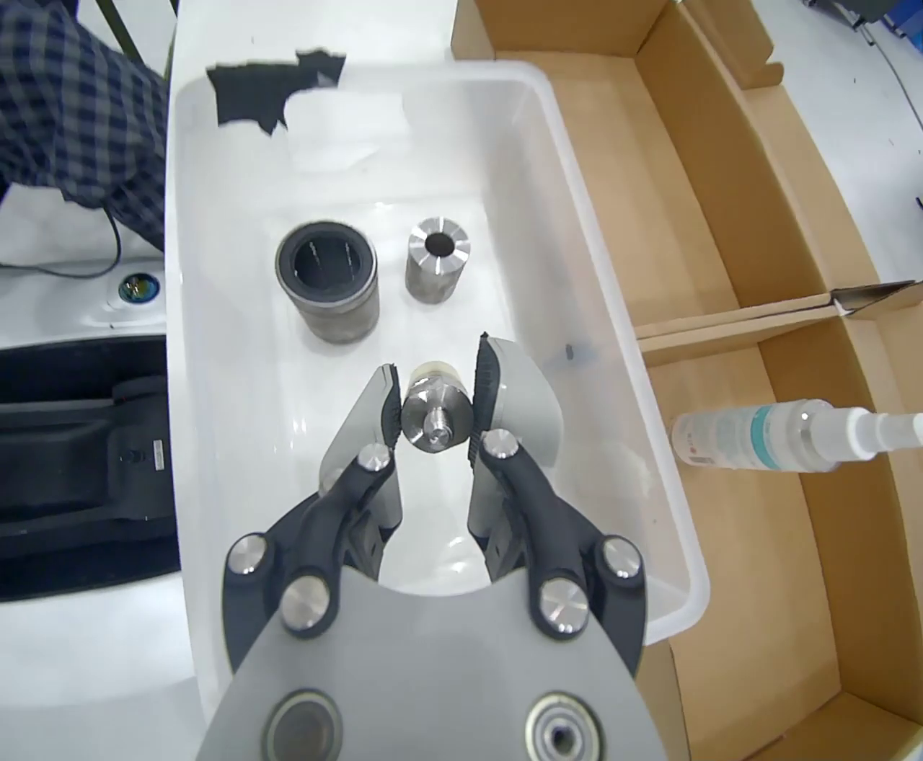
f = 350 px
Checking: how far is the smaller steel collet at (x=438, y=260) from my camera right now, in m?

About 0.207 m.

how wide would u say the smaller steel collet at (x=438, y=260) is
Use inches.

About 1.4 in.

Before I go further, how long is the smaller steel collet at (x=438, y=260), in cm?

About 5.7 cm.

